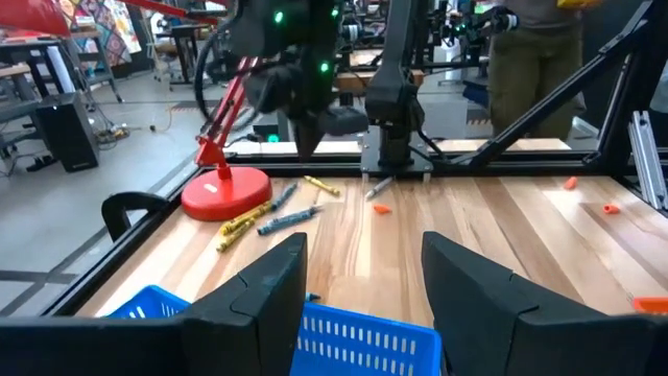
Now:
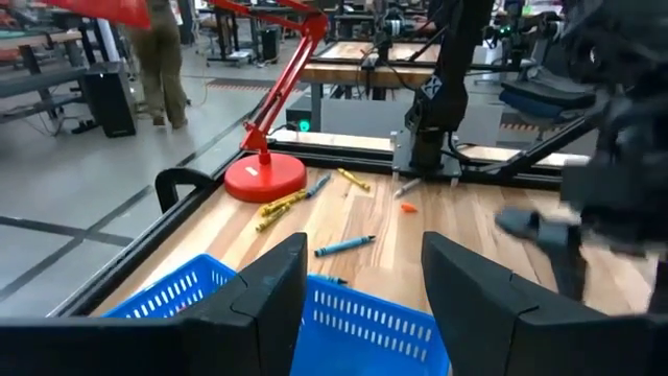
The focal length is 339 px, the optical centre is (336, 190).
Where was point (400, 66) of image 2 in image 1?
[362, 71]
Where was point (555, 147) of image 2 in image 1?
[526, 129]
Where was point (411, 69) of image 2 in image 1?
[373, 72]
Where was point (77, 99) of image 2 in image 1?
[31, 135]
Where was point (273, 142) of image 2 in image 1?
[234, 156]
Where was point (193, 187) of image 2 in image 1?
[145, 211]
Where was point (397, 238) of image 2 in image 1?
[372, 242]
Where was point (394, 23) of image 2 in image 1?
[351, 28]
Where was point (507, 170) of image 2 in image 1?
[479, 159]
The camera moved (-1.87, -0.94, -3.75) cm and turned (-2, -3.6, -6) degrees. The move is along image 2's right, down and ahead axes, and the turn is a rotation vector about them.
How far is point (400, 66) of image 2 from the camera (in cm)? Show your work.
Match in image 1: (362, 71)
Lens distortion: small
Without the rotation = (362, 71) rotated by (2, 3.6, 6) degrees = (397, 61)
Shift in y = 61 - 66 = -5 px, too small to triangulate
Depth by eye ≈ 160.2 cm
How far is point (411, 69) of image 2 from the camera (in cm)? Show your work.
Match in image 1: (373, 72)
Lens distortion: small
Without the rotation = (373, 72) rotated by (2, 3.6, 6) degrees = (408, 63)
Shift in y = 63 - 69 = -6 px, too small to triangulate
Depth by eye ≈ 157.1 cm
